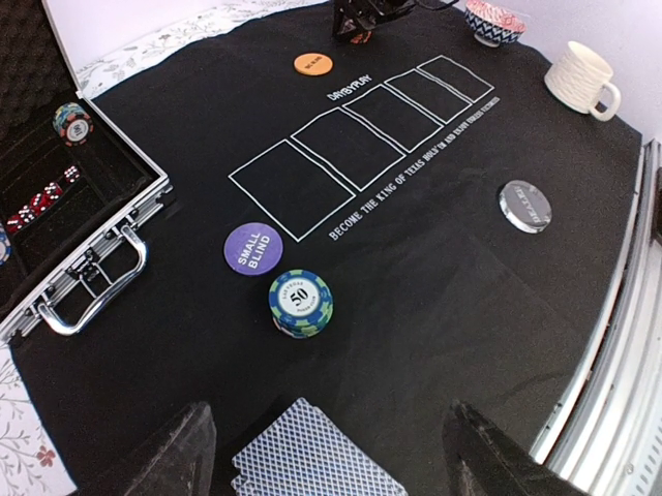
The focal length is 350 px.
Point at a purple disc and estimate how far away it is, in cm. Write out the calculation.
Pixel: (252, 248)
Endpoints: (223, 249), (282, 249)
Size in the image = 282 - 223 = 59 px
Physical size ~ 4.7 cm
Depth = focal length * physical size / size in the image = 350 * 4.7 / 59 = 27.9 cm
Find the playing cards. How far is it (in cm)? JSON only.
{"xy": [310, 463], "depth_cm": 18.3}
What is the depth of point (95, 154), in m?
0.305
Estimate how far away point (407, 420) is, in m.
0.220
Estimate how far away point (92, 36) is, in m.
0.381
